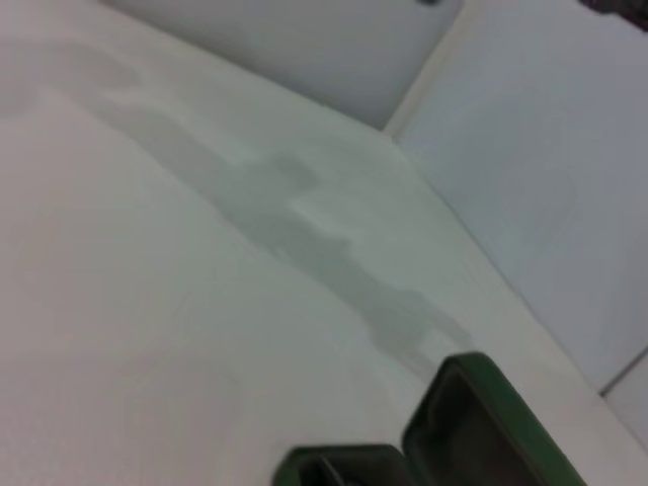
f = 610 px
> Pixel x=457, y=157 or pixel x=589, y=254: which one is farther away from the camera? Tell me briefly.
It would be pixel x=457, y=157.
> How far are pixel x=507, y=119 and pixel x=457, y=157 from each other? Tell me briefly.
Roughly 6.1 centimetres in a straight line.
> Looking at this photo, what's the depth of pixel x=43, y=461? Tell me briefly.
Depth: 18.6 centimetres.
> Now find how far pixel x=43, y=461 is from pixel x=212, y=44. Tell me briefly.
~44.7 centimetres
